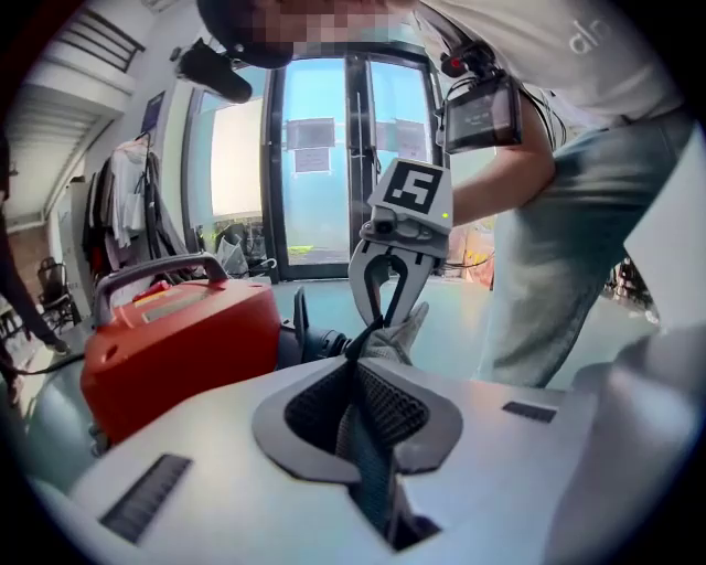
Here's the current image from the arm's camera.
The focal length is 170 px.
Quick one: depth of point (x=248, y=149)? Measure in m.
1.151 metres
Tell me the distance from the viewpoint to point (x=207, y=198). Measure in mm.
1242 millimetres
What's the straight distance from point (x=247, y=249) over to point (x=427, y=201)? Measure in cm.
184.0 centimetres
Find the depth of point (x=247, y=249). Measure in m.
1.551 metres
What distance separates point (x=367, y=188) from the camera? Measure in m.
1.364 metres
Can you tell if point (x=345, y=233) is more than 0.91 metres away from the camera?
Yes
